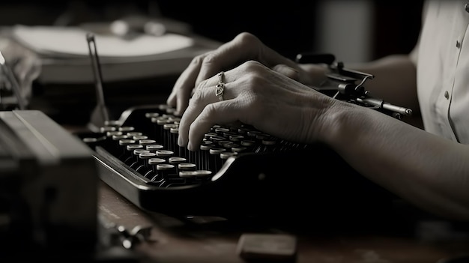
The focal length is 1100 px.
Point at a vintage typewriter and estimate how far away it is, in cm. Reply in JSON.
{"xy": [232, 163], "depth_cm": 85.9}
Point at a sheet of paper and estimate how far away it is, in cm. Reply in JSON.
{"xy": [103, 43], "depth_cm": 153.8}
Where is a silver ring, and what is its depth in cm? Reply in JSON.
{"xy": [220, 86], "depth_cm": 92.8}
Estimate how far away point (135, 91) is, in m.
1.297
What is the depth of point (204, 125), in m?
0.906
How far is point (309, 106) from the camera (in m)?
0.904
